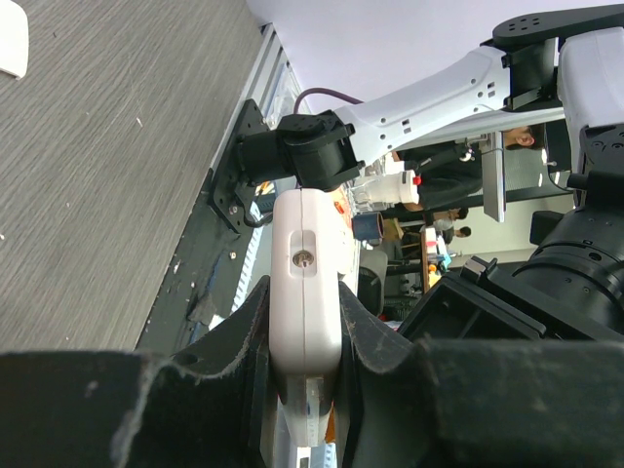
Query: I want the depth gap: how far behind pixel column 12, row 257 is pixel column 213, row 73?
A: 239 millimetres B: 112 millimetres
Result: A
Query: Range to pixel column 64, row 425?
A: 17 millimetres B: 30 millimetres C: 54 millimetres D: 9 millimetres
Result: B
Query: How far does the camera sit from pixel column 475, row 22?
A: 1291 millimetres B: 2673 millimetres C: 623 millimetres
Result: C
